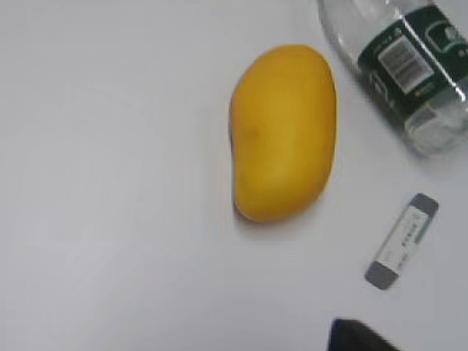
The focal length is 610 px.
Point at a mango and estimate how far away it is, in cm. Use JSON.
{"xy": [284, 132], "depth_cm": 35.2}
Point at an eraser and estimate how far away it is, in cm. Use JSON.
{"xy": [400, 241], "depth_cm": 37.3}
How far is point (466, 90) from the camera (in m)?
0.36
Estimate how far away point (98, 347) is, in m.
0.36
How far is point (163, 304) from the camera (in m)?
0.37
